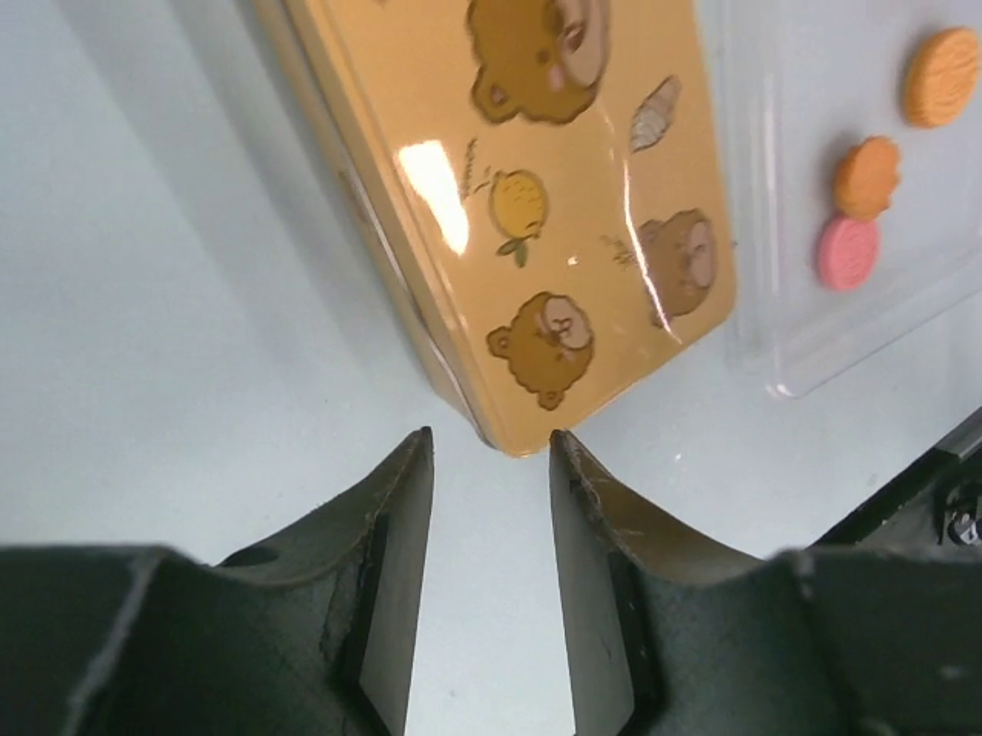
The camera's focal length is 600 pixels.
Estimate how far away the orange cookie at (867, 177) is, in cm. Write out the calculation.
Real span: about 4.2 cm
Endpoints: (867, 140), (867, 220)
Span in pixels = 220 - 140 = 80 px
Depth = focal length * real span / span in pixels = 600 * 4.2 / 80 = 31.5 cm
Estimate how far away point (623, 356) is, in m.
0.21
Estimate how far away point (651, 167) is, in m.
0.20
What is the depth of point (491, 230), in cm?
17.9
